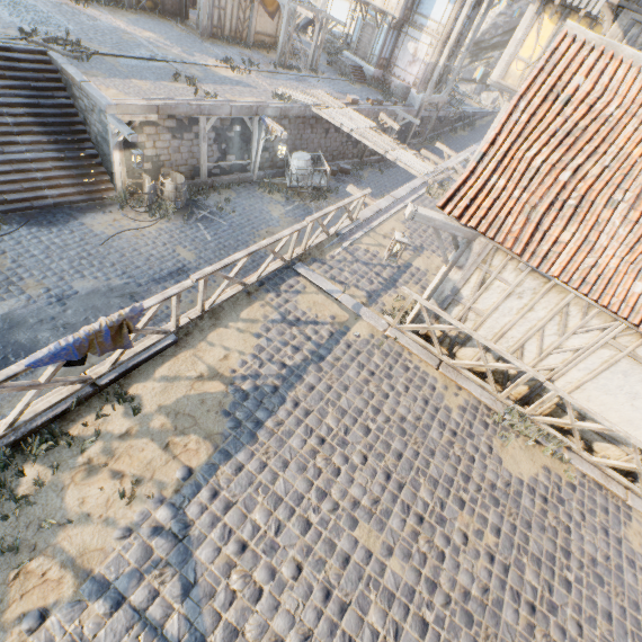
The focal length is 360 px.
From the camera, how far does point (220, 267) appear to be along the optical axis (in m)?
6.56

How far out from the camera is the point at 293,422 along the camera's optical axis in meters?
6.21

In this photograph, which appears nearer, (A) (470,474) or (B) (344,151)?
(A) (470,474)

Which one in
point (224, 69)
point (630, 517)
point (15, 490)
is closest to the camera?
point (15, 490)

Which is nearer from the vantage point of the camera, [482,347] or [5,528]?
[5,528]

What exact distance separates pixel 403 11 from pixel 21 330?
27.8 m

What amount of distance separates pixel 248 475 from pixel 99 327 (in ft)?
9.79

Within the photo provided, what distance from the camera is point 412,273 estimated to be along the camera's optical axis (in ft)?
35.3

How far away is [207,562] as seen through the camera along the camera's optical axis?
452 cm

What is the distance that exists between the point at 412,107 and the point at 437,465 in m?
26.4

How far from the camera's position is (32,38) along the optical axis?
13231mm

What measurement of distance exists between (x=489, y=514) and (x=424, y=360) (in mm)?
3280

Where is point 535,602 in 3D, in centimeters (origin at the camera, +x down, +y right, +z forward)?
(432, 330, 536)

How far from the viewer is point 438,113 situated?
90.8 feet

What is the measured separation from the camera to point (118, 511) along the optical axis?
461 centimetres

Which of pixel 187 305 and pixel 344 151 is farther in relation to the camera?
pixel 344 151

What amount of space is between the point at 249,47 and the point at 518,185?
22.5m

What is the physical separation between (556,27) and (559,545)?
1797 cm

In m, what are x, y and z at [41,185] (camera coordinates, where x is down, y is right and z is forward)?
(-4.60, -9.51, 12.55)

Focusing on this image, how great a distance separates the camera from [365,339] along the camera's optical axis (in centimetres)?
819

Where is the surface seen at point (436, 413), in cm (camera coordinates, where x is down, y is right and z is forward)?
(192, 238, 732)

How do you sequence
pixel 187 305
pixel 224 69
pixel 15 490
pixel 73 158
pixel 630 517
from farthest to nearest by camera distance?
pixel 224 69
pixel 73 158
pixel 187 305
pixel 630 517
pixel 15 490

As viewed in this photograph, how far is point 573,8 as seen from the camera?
13650mm
